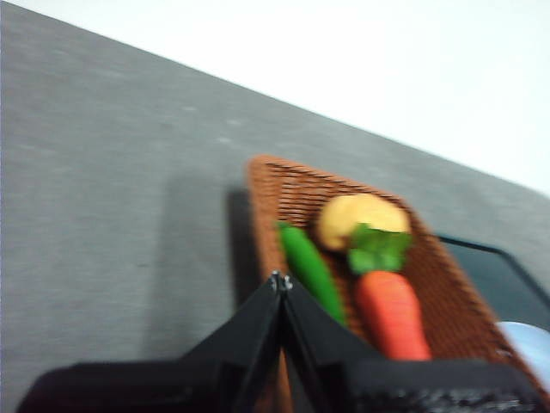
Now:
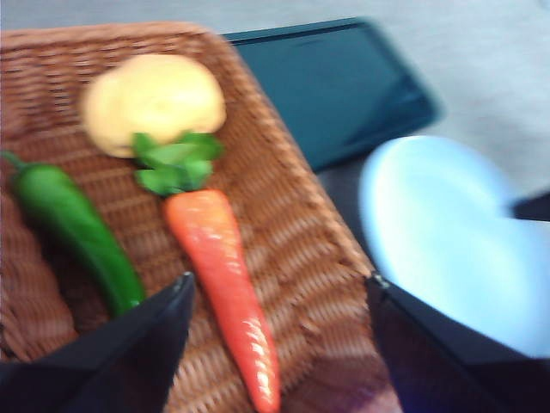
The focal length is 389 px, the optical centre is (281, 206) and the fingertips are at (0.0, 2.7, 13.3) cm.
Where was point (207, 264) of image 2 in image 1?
[390, 320]
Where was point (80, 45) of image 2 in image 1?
[328, 182]
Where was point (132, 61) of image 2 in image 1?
[360, 195]
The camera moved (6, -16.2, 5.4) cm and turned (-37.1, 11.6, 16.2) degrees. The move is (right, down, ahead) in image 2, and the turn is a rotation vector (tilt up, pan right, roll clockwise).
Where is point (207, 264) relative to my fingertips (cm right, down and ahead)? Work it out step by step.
Match in image 1: (390, 320)
Lens distortion: small
With the camera's turn undone = (390, 320) rotated by (37.1, -11.6, -16.2) degrees = (300, 37)
Parallax in y = 37 - 264 = -227 px
Pixels from centre = 37 - 206 = -169 px
Depth = (focal length * move down - pixels from centre * move ahead) / parallax = (389 * (-16.2) - (-169) * 5.4) / (-227) = (-6301.8 - (-912.6)) / (-227) = -5389.2 / (-227) = 23.7 cm
Right of the camera = (x - centre x) * depth / focal length = (207 - 281) * 23.7 / 389 = -4.5 cm
Down from the camera = (y - centre y) * depth / focal length = (264 - 206) * 23.7 / 389 = 3.5 cm
Offset = (right, down, depth) - fingertips = (-4.5, 3.5, 23.7) - (0.0, 2.7, 13.3) = (-4.5, 0.8, 10.4) cm
Between the fingers? no
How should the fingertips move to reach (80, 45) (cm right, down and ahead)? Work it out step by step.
Match in image 1: (328, 182)
Lens distortion: small
With the camera's turn undone = (328, 182) rotated by (37.1, -11.6, -16.2) degrees = (193, -129)
Parallax in y = -129 - 45 = -174 px
Pixels from centre = -129 - 206 = -335 px
Depth = (focal length * move down - pixels from centre * move ahead) / parallax = (389 * (-16.2) - (-335) * 5.4) / (-174) = (-6301.8 - (-1809)) / (-174) = -4492.8 / (-174) = 25.8 cm
Right of the camera: about -13.2 cm
Down from the camera: about -10.6 cm
Offset = (right, down, depth) - fingertips = (-13.2, -10.6, 25.8) - (0.0, 2.7, 13.3) = (-13.2, -13.3, 12.5) cm
Between the fingers? no
